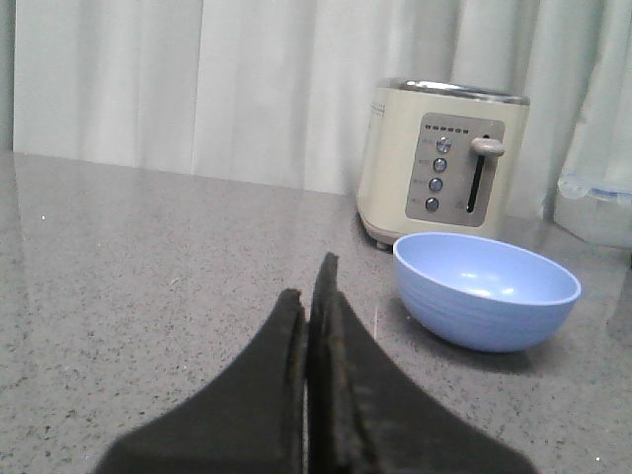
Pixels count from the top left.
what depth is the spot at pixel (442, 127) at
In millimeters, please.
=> I'd estimate 480 millimeters.
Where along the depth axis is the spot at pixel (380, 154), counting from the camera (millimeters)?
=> Looks like 516 millimeters.
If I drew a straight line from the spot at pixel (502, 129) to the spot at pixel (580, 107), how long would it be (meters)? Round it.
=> About 0.35 meters apart.
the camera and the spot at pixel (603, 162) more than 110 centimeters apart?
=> No.
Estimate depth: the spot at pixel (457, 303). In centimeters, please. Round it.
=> Roughly 31 centimeters from the viewpoint.
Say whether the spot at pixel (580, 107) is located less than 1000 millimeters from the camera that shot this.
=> Yes.
